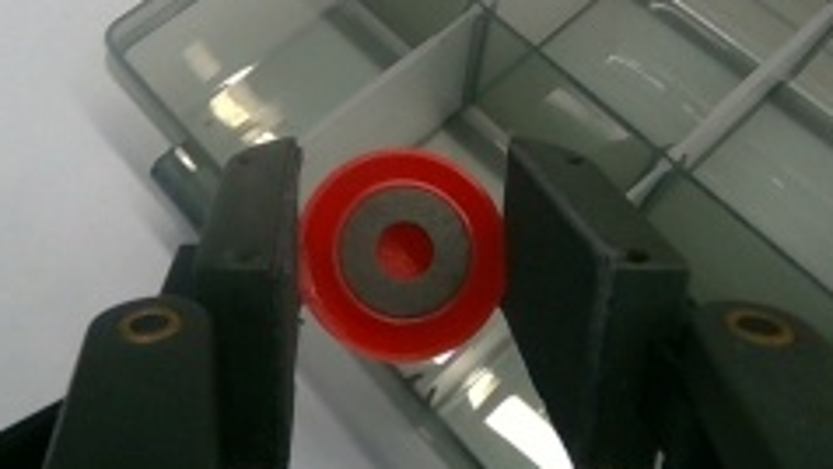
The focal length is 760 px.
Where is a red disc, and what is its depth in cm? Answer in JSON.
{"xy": [376, 334], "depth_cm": 8.6}
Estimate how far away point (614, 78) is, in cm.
19.2
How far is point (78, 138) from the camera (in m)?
0.197
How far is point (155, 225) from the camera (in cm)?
18.5
